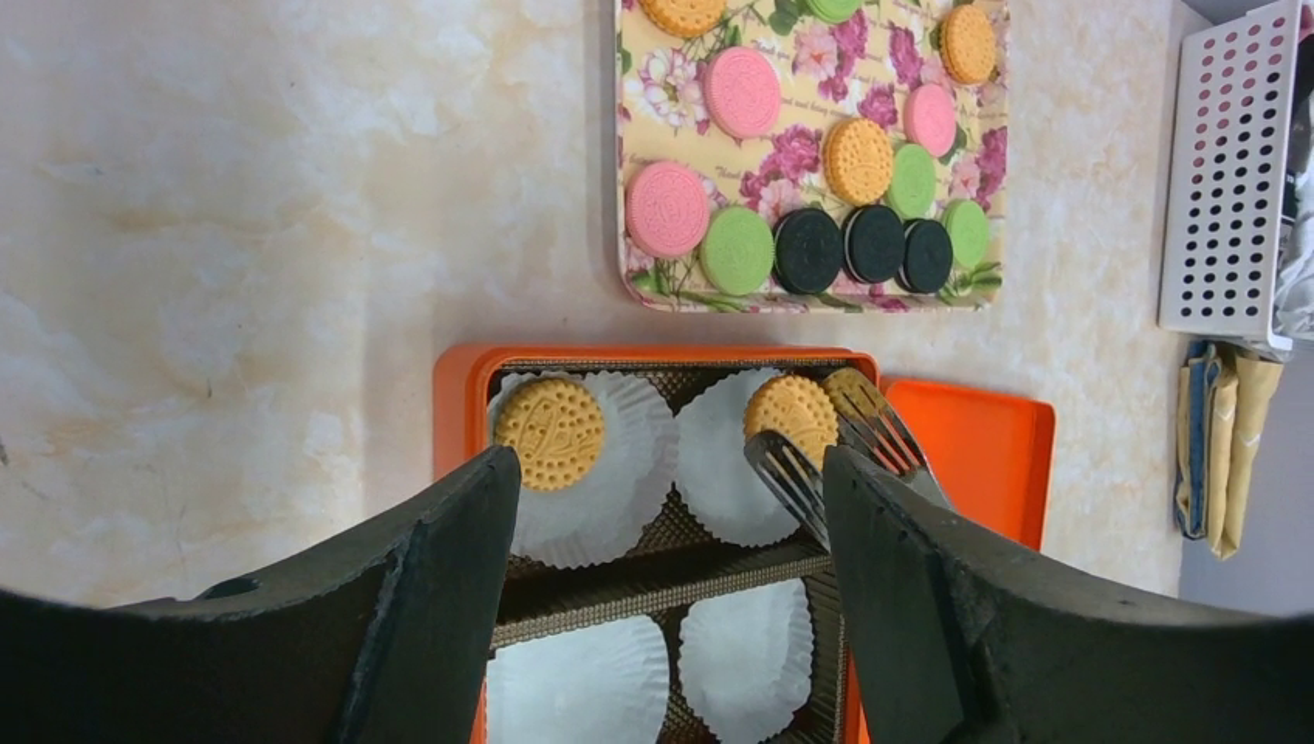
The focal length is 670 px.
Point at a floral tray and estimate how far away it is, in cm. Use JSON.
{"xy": [851, 65], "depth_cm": 38.1}
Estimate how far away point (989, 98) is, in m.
0.448
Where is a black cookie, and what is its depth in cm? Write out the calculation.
Position in the image: (809, 241)
Endpoints: (809, 208), (809, 293)
Size in pixels = 293 - 208 = 85 px
Real size ≈ 4.5 cm
Depth = focal length · real size / size in pixels = 670 · 4.5 / 85 = 35.5 cm
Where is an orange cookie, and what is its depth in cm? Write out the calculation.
Position in the image: (860, 154)
Endpoints: (859, 118), (859, 205)
Size in pixels = 205 - 118 = 87 px
Real size ≈ 4.8 cm
Depth = focal length · real size / size in pixels = 670 · 4.8 / 87 = 37.0 cm
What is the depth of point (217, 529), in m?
0.237
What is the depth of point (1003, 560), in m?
0.084
